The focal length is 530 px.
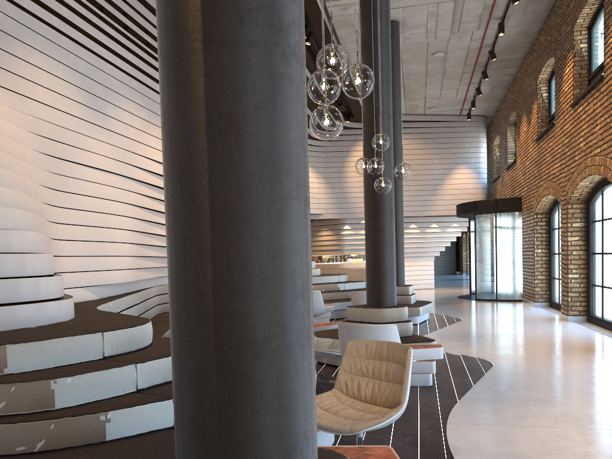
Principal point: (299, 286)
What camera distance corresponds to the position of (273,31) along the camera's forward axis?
1214mm

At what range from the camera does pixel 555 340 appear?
306 inches

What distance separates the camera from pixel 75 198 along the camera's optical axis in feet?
19.9

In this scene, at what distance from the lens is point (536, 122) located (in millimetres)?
12062

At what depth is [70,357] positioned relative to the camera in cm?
318

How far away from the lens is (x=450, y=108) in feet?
57.3

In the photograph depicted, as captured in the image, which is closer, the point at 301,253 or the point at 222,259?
the point at 222,259

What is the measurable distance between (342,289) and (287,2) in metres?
11.1

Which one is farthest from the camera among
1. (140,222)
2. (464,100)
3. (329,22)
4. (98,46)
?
(464,100)

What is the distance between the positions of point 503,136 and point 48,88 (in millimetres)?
14452

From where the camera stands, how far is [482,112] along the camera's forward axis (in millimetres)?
18110

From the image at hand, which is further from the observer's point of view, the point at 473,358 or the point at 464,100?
the point at 464,100

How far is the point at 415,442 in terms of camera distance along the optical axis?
3765mm

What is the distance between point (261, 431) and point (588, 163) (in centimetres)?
895

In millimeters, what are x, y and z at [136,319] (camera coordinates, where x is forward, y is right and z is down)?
(3974, -1232, 248)

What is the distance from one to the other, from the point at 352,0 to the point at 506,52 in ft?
16.7

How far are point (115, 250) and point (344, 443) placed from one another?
4422 millimetres

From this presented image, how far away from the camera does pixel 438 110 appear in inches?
697

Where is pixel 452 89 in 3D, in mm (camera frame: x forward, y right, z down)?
(15498, 4495, -5781)

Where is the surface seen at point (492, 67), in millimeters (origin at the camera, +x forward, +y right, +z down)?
(13705, 5001, -5703)

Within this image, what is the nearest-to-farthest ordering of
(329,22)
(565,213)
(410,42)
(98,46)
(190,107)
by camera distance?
1. (190,107)
2. (98,46)
3. (565,213)
4. (329,22)
5. (410,42)

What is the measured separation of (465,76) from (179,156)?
49.2 ft

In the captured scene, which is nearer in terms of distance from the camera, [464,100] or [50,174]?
[50,174]
